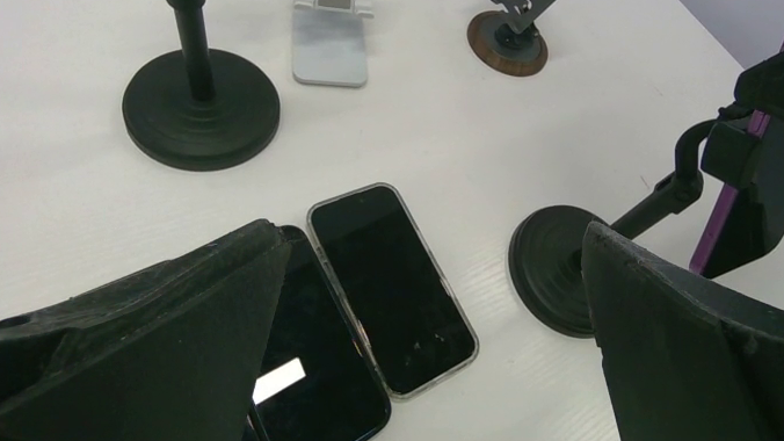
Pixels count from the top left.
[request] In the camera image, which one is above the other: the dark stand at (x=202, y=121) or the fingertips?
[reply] the dark stand at (x=202, y=121)
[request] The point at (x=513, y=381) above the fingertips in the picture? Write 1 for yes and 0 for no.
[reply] 0
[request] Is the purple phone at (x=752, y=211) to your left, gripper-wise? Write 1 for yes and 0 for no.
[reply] 0
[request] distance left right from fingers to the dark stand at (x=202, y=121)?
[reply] left: 18.0 cm
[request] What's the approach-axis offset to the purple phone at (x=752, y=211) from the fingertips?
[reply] 6.0 cm
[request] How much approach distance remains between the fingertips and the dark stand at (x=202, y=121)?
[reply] 18.4 cm
